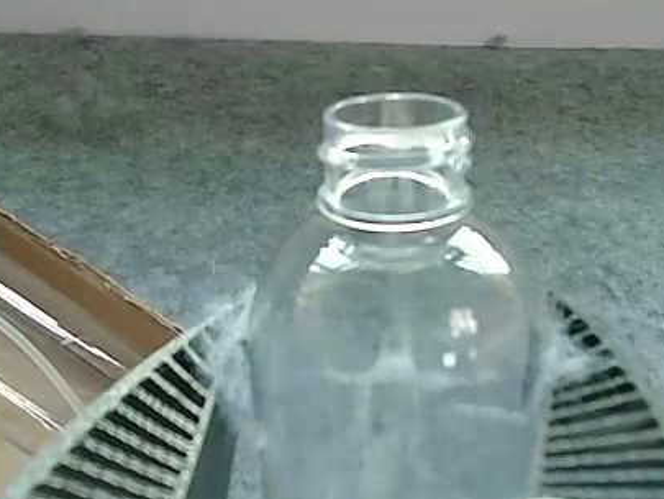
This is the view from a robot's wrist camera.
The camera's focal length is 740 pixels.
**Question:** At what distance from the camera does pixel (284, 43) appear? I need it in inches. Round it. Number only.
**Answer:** 18

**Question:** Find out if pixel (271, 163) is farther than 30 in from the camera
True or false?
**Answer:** False

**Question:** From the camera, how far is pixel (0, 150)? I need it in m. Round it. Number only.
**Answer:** 0.34

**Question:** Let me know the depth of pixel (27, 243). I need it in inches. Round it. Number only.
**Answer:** 9

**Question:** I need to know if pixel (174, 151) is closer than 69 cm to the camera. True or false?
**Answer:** True

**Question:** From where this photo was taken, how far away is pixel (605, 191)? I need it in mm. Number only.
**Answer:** 375

